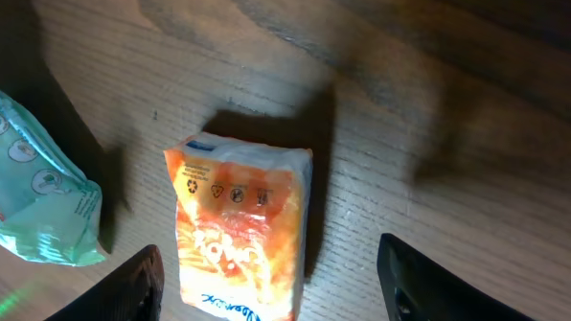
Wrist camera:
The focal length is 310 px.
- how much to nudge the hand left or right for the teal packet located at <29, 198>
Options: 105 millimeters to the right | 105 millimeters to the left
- 105 millimeters to the left
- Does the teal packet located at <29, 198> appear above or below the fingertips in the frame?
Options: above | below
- above
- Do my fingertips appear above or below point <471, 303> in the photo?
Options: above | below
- above
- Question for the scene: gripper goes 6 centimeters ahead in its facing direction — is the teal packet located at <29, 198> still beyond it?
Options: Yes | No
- No
